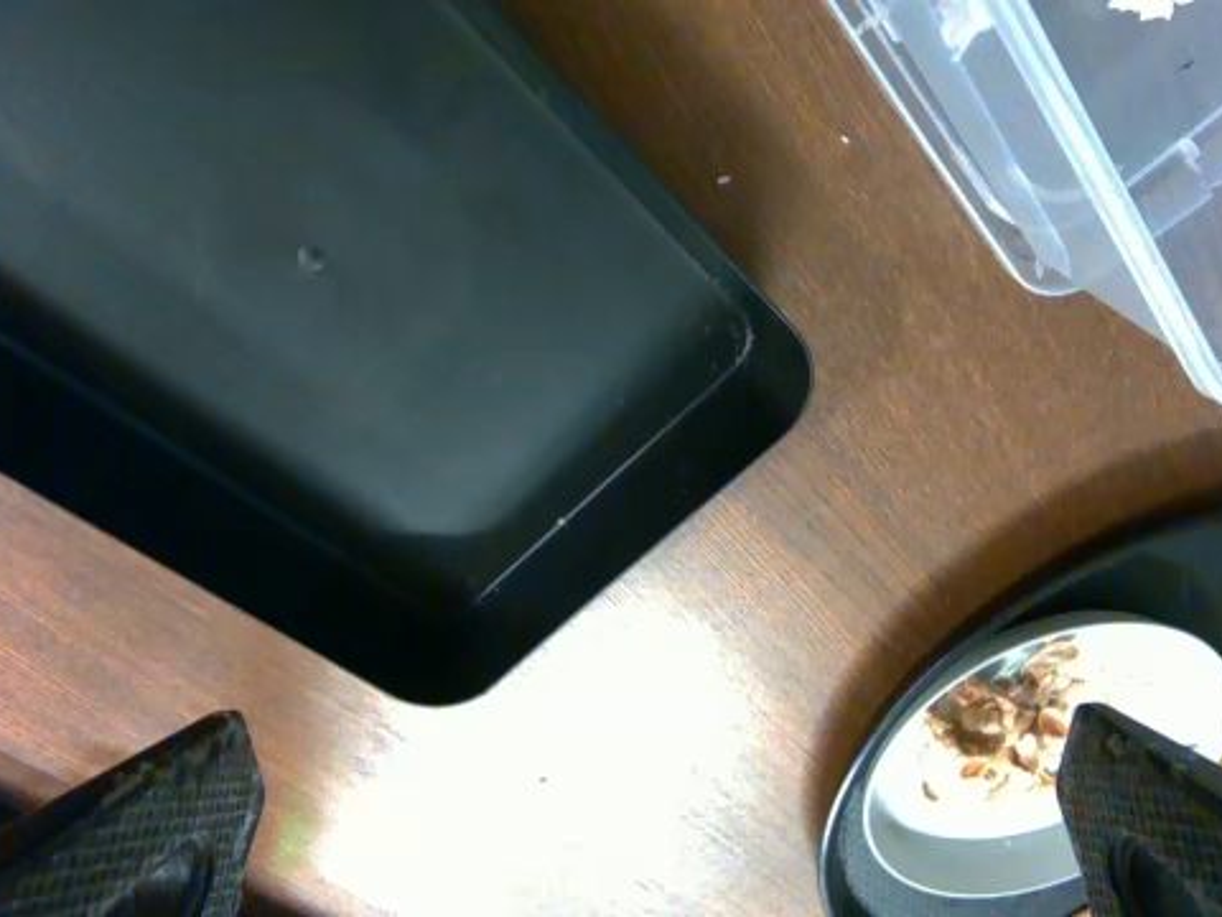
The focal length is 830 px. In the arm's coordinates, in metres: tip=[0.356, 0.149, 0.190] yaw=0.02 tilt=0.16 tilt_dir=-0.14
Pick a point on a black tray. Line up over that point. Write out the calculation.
Black tray: at (288, 289)
Spot straight below the gripper: (573, 281)
Gap right in the picture: about -0.090 m
Gap up in the picture: about 0.000 m
Picture right, in the arm's axes = (cos(yaw), sin(yaw)) = (cos(0.02), sin(0.02)) = (1.000, 0.020)
Picture up, in the arm's axes = (-sin(yaw), cos(yaw)) = (-0.020, 1.000)
Move = gap right * picture right + gap up * picture up = -0.090 * (1.000, 0.020) + 0.000 * (-0.020, 1.000) = (-0.090, -0.002) m
New position = tip + move = (0.356, 0.149) + (-0.090, -0.002) = (0.266, 0.147) m
Distance to move = sqrt((-0.090)^2 + (-0.002)^2) = 0.090 m
Lined up before the move (within 0.02 m)? 0.090 >= 0.02, so no
